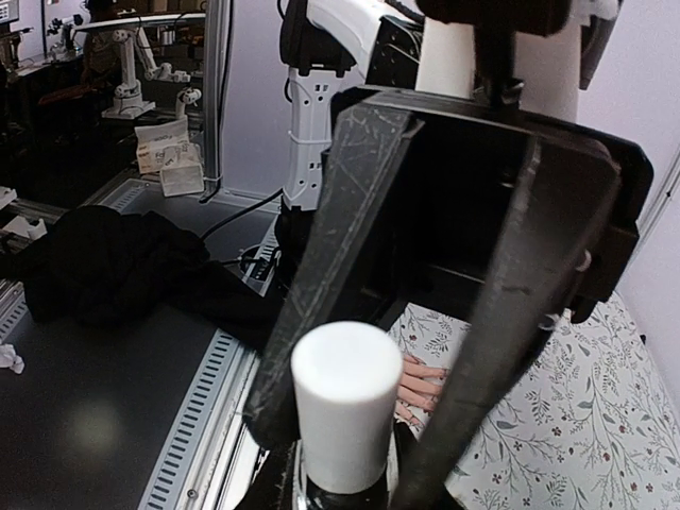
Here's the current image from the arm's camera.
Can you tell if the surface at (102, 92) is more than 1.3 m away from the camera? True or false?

true

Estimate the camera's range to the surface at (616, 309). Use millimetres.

669 mm

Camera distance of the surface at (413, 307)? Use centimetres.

59.5 cm

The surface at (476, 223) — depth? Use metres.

0.104 m

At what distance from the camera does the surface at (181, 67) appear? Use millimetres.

983 mm

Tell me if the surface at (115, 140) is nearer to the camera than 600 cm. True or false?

true

